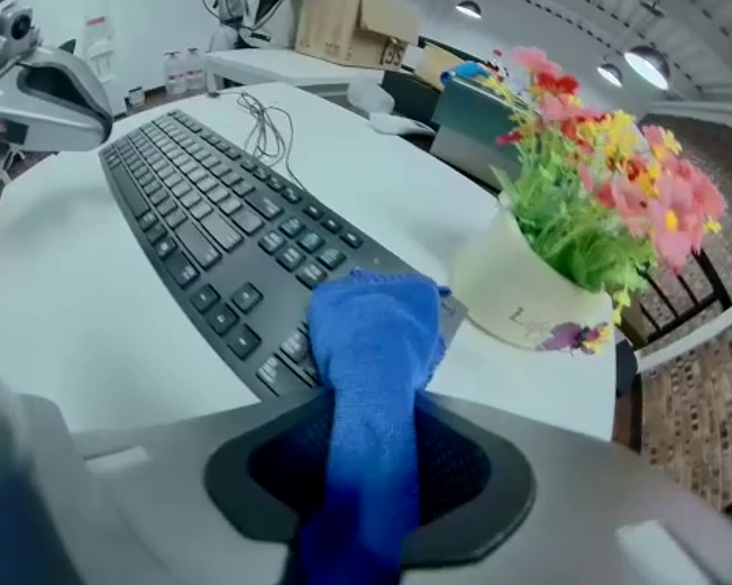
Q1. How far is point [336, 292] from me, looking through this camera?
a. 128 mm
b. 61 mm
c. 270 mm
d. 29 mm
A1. a. 128 mm

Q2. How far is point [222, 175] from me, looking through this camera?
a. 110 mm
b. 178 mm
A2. b. 178 mm

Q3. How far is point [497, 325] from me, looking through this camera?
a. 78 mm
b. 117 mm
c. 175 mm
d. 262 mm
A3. c. 175 mm

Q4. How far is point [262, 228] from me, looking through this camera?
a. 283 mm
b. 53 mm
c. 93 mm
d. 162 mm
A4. d. 162 mm

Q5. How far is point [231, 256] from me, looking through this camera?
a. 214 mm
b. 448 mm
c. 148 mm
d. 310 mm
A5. c. 148 mm

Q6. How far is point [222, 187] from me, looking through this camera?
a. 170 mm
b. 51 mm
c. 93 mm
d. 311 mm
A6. a. 170 mm

